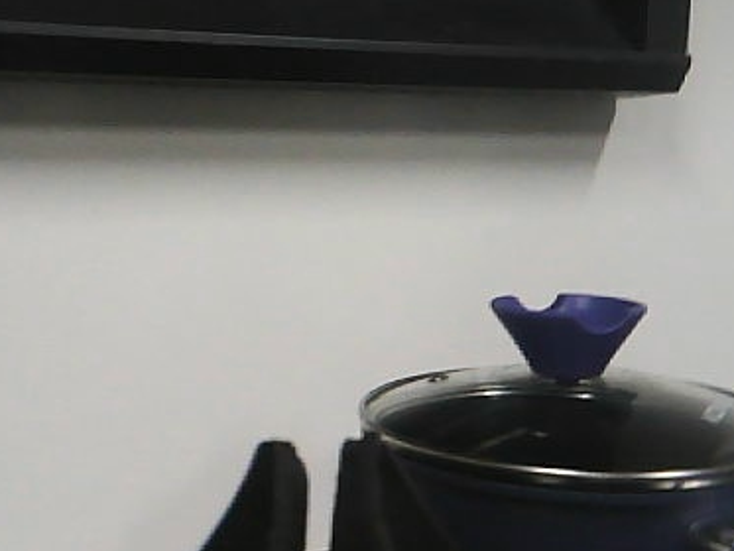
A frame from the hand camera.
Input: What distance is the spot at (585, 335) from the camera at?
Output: 0.381 m
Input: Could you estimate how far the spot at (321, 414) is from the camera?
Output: 0.640 m
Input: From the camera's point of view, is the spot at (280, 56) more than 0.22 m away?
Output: yes
